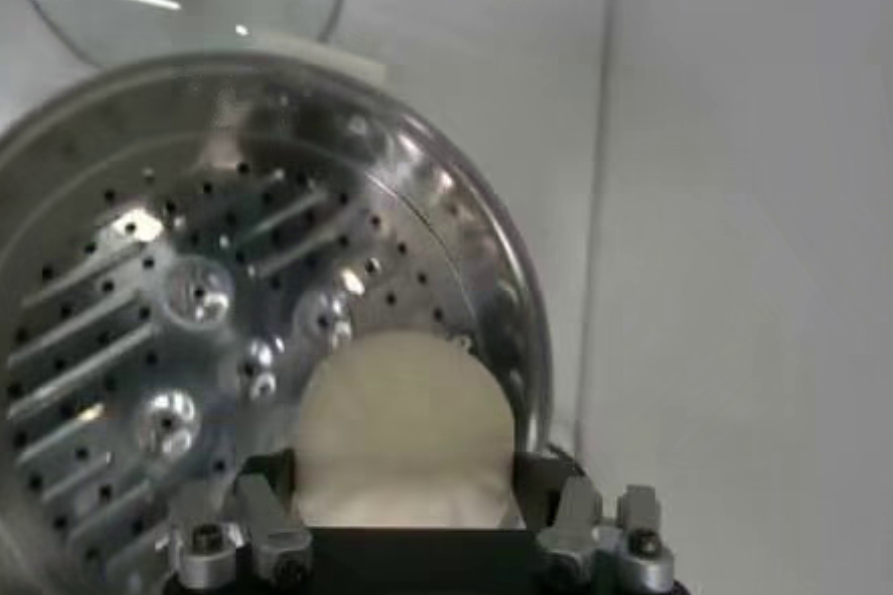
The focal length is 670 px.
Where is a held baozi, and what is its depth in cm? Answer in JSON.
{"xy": [400, 420], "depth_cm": 23.2}
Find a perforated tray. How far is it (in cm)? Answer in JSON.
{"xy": [123, 339], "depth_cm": 35.8}
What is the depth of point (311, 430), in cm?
23.5
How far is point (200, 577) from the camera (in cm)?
14.2
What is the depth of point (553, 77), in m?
0.659
